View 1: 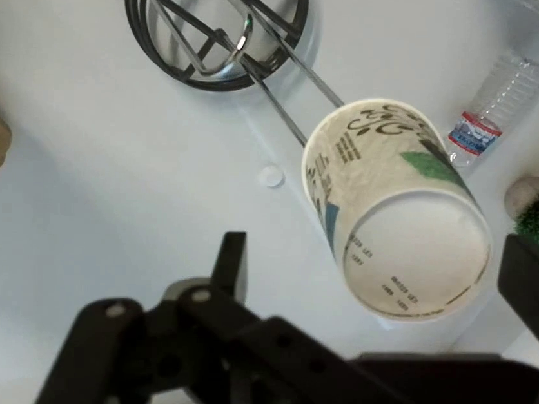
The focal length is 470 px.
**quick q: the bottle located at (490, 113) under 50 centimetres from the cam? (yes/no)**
no

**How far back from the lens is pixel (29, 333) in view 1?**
64.2 centimetres, roughly.

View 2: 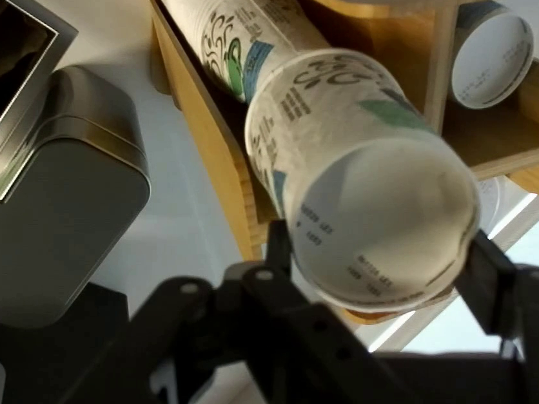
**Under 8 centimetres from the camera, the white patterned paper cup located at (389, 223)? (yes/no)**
no

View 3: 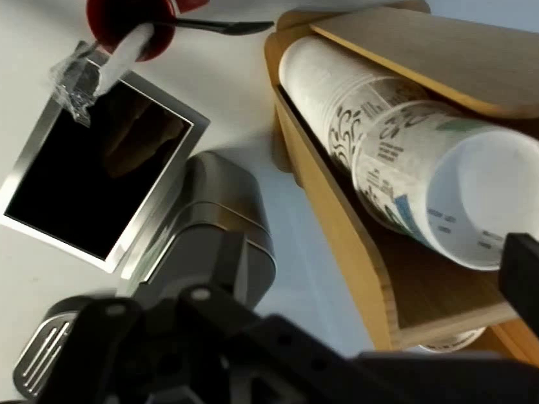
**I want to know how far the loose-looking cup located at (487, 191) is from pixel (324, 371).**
Straight line: 16.1 centimetres.

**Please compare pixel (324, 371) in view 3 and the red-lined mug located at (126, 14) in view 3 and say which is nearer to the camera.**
It's pixel (324, 371) in view 3.

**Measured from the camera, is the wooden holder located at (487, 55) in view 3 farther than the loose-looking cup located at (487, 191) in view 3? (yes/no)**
yes

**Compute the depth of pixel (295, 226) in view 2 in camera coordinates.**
Pixel (295, 226) in view 2 sits about 15.1 centimetres away.

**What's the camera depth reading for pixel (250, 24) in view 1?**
It's about 44.4 centimetres away.

